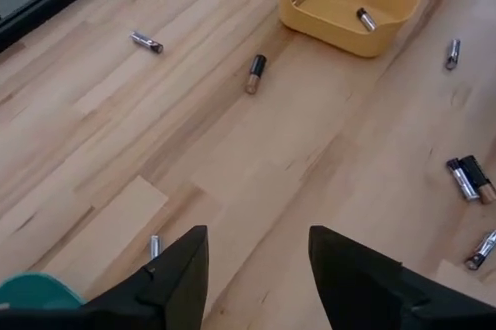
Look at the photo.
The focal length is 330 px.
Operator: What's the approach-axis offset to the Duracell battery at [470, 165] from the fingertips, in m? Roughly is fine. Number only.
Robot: 0.20
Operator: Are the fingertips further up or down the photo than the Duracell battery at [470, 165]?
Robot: down
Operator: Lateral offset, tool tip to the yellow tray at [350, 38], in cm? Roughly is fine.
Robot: 13 to the right
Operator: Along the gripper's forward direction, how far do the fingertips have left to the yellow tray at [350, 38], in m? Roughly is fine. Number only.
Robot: 0.30
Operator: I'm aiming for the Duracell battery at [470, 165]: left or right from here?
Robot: right
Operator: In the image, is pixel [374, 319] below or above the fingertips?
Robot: below
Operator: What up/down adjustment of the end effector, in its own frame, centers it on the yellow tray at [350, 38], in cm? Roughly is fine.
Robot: 8 up
